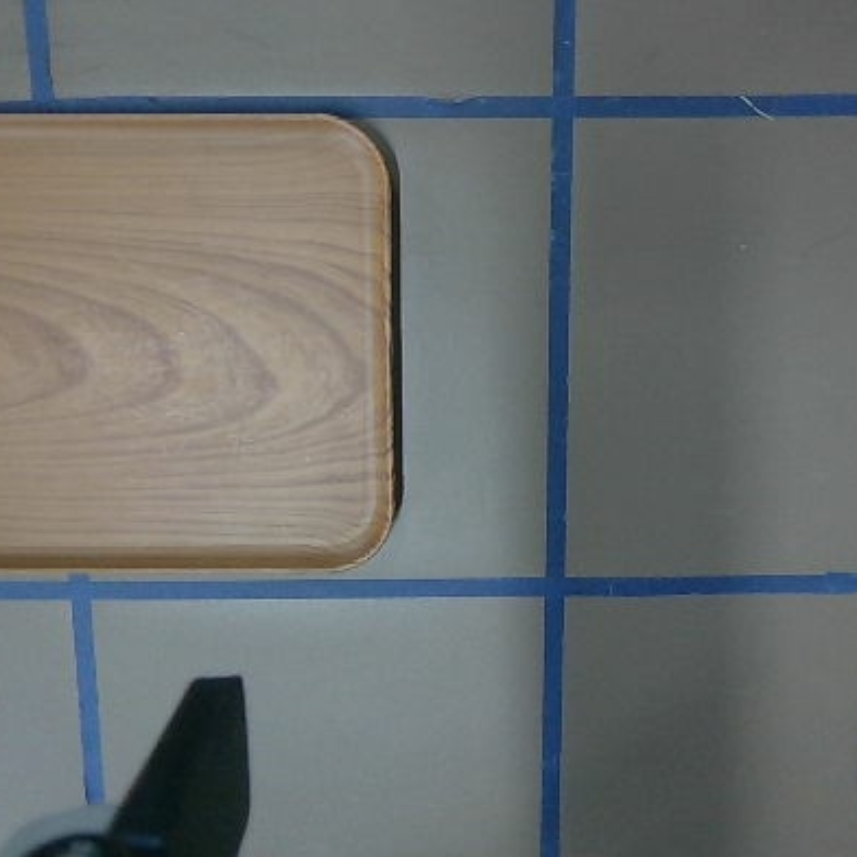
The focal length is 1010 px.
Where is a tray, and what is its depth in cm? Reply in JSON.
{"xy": [66, 342], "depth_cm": 49.2}
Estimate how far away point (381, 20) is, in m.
0.467
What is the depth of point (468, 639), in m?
0.524
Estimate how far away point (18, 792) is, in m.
0.537
